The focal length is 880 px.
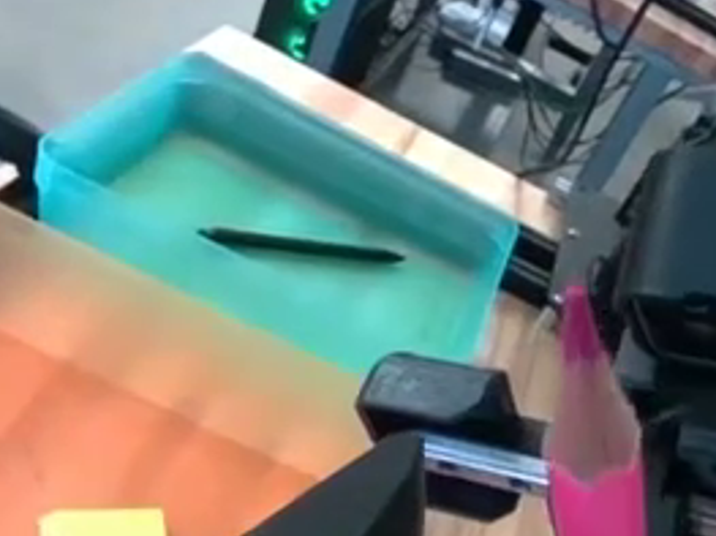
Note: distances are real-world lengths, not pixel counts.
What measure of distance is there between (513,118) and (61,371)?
2414 mm

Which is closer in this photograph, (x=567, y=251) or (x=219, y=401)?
(x=219, y=401)

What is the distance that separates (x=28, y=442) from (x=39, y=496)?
3.0cm

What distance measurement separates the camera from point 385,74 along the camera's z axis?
8.487ft

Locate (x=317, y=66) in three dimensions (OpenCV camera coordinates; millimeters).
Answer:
(-68, -381, 1752)

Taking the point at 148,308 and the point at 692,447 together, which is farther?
the point at 148,308

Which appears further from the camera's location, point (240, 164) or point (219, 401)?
point (240, 164)

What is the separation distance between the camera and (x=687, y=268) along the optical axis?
18.2cm

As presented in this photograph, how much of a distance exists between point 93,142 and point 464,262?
0.25m

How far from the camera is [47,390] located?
17.69 inches

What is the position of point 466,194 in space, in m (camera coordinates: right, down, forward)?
(0.079, -0.052, 0.630)

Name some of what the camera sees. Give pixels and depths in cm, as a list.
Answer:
- yellow eraser (104, 534): 39.3 cm
- black pen (295, 243): 59.5 cm

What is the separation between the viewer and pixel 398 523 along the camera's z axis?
8.6 cm

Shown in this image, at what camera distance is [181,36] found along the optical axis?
99.26 inches

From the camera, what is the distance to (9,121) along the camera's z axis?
21.27 inches

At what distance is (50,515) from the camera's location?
393 mm

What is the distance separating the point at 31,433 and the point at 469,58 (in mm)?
2521

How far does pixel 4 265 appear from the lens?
46.0cm
